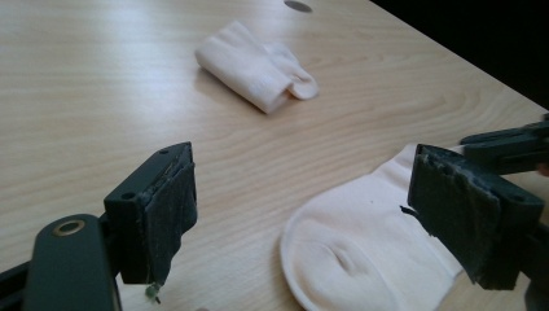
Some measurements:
1. What's the distance from my viewpoint to pixel (288, 280)?
13.2 centimetres.
2. From where the camera is, is the sock at pixel (361, 239) the more distant one compared to pixel (496, 270)? Reply YES or NO.
YES.
3. Need the closer of pixel (273, 78) and pixel (341, 97) to the camera.
Pixel (273, 78).
4. Farther one, pixel (70, 35) or pixel (122, 108)?
Pixel (70, 35).
5. What's the distance from my viewpoint to pixel (333, 294)?
13.1 centimetres.
